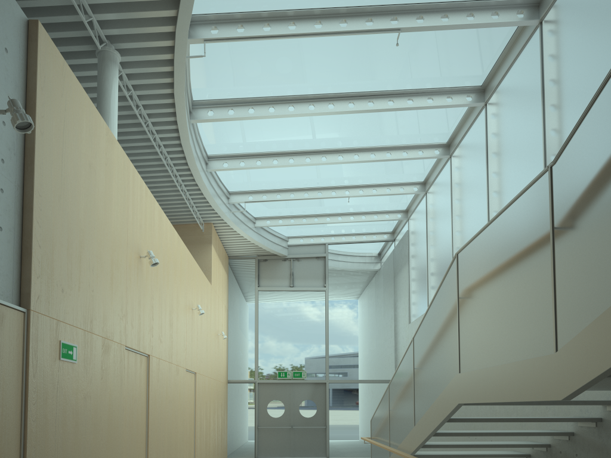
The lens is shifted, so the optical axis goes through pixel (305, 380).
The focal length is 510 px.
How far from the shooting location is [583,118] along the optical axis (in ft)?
7.83

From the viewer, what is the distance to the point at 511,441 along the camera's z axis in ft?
22.1

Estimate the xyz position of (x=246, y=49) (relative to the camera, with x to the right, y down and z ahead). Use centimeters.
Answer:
(-75, -419, 641)

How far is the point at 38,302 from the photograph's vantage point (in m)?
3.56

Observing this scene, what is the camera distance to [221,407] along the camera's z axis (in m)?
12.8

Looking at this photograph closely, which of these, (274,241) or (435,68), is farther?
(274,241)

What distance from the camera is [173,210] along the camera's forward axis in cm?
1045

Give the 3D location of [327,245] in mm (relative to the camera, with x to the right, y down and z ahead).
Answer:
(620, -3850, 14420)

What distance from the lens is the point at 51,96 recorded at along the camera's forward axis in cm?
376

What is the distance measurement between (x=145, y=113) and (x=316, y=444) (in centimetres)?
945

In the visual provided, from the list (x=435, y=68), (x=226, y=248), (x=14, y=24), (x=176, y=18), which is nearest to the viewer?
(x=14, y=24)

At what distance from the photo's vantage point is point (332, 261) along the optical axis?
47.3ft

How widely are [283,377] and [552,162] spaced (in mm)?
11694

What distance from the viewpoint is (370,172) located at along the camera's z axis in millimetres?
10392

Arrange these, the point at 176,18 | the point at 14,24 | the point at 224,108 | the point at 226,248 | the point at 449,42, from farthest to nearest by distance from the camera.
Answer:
the point at 226,248 → the point at 224,108 → the point at 449,42 → the point at 176,18 → the point at 14,24

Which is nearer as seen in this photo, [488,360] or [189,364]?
[488,360]

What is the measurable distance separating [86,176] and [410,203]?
9380mm

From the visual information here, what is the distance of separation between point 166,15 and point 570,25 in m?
4.22

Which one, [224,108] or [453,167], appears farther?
[453,167]

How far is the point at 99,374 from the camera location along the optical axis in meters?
4.71

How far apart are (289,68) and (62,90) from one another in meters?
3.89

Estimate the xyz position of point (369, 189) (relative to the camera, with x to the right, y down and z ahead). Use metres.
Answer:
(1.40, -4.18, 11.07)

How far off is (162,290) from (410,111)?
495cm
